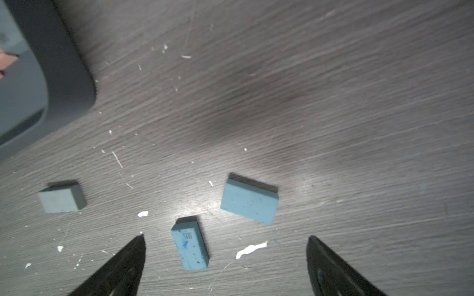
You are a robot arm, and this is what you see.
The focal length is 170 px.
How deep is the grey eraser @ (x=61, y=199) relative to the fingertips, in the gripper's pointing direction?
7.2 centimeters.
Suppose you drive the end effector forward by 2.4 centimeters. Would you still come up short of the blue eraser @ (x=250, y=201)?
Yes.
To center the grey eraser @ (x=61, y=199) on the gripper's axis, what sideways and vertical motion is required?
18.0 centimeters left; 3.7 centimeters down.
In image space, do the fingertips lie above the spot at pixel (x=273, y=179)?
No.
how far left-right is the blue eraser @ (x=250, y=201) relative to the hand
1.7 centimeters right.
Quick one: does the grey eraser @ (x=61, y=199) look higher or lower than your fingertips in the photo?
Higher.
